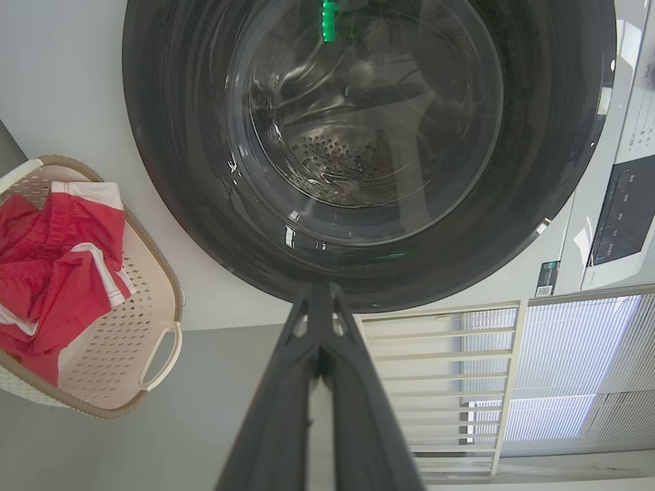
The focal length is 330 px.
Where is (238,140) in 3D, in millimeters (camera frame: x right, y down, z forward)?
(-109, -130, 408)

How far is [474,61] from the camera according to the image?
1.110 feet

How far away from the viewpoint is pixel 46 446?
42.2 centimetres

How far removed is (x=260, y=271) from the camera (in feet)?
1.50

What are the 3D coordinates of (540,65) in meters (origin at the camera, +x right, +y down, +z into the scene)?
(0.195, -0.166, 0.305)

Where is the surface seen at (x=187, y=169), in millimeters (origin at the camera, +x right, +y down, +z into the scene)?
(-170, -92, 398)

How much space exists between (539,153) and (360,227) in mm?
224

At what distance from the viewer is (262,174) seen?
1.446 feet

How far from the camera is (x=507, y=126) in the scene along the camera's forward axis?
0.35 m

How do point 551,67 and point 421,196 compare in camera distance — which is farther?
point 421,196

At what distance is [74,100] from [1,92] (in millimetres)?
86

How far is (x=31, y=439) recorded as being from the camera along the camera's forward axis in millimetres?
403

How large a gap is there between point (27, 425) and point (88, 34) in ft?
1.67

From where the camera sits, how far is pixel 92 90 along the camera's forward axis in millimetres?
414

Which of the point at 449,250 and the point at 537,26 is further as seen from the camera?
the point at 449,250

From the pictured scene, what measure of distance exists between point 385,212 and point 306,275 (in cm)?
14.4

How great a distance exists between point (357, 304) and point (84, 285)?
364 millimetres

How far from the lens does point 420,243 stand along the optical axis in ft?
1.46

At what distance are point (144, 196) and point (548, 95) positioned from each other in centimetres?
49.2

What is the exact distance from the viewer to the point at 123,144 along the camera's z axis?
433 millimetres
